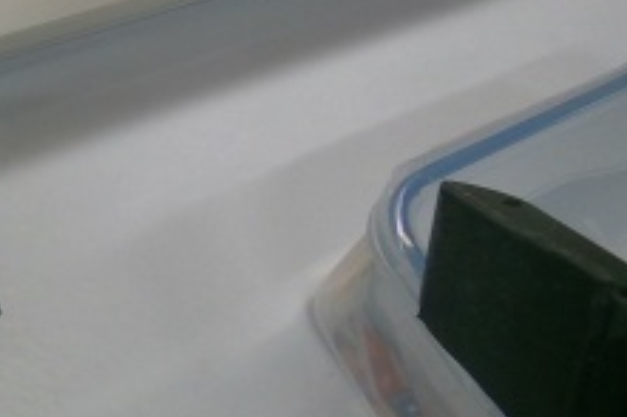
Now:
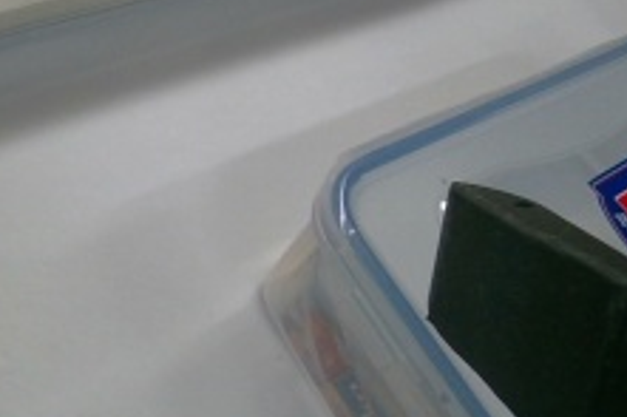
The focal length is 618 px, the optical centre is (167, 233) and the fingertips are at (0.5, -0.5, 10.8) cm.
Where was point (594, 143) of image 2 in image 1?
out of view
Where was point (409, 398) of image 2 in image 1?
out of view
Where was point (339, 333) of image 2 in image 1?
[397, 353]
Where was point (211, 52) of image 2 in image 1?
[255, 57]
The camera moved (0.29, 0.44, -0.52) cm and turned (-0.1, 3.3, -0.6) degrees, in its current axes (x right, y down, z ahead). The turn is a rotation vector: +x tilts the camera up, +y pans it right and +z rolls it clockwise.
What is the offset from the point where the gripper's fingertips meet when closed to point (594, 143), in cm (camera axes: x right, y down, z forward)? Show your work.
In image 1: out of view, so can't triangulate
Estimated depth ~ 18.2 cm
Right of the camera = (x - centre x) * depth / focal length = (594 - 167) * 18.2 / 618 = 12.6 cm
Down from the camera = (y - centre y) * depth / focal length = (143 - 233) * 18.2 / 618 = -2.7 cm
Offset = (right, down, depth) - fingertips = (12.6, -2.7, 18.2) - (0.5, -0.5, 10.8) = (12.1, -2.2, 7.4) cm
Between the fingers? no
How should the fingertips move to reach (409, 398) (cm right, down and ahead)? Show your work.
In image 1: out of view, so can't triangulate
Estimated depth ~ 14.6 cm
Right of the camera = (x - centre x) * depth / focal length = (409 - 167) * 14.6 / 618 = 5.7 cm
Down from the camera = (y - centre y) * depth / focal length = (398 - 233) * 14.6 / 618 = 3.9 cm
Offset = (right, down, depth) - fingertips = (5.7, 3.9, 14.6) - (0.5, -0.5, 10.8) = (5.2, 4.4, 3.8) cm
Between the fingers? no
